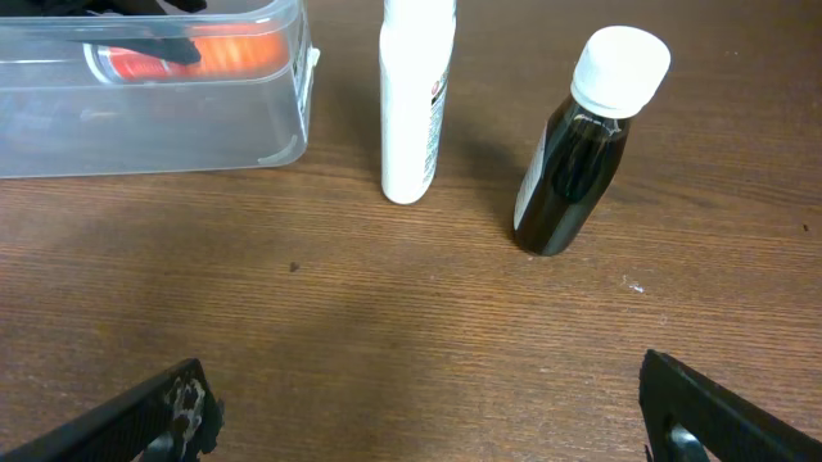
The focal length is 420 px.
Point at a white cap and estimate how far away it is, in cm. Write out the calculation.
Position in the image: (623, 63)
Edge pixels: (597, 114), (640, 29)
Span in pixels = sqrt((640 - 597)^2 + (114 - 29)^2) = 95 px
Physical span ≈ 3.5 cm
Depth = focal length * physical span / span in pixels = 420 * 3.5 / 95 = 15.5 cm
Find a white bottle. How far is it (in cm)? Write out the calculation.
Position in the image: (424, 84)
Edge pixels: (382, 102), (443, 102)
Span in pixels = 443 - 382 = 61 px
Physical span ≈ 2.8 cm
Depth = focal length * physical span / span in pixels = 420 * 2.8 / 61 = 19.3 cm
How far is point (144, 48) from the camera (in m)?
0.192
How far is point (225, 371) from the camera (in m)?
0.192
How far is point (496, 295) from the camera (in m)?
0.218
